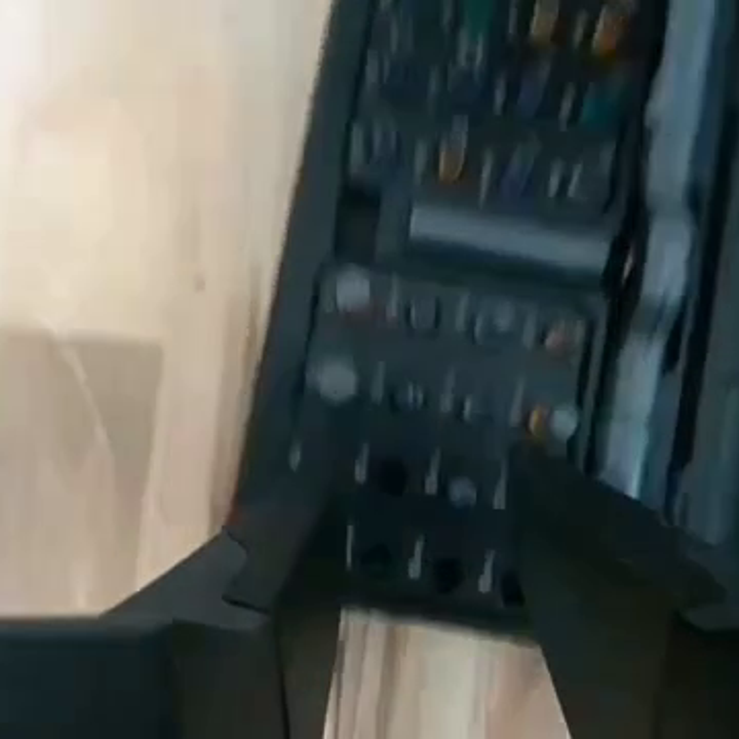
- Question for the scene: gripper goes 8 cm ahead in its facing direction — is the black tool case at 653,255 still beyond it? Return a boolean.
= False
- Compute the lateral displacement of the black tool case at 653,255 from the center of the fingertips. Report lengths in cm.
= 5.4 to the right
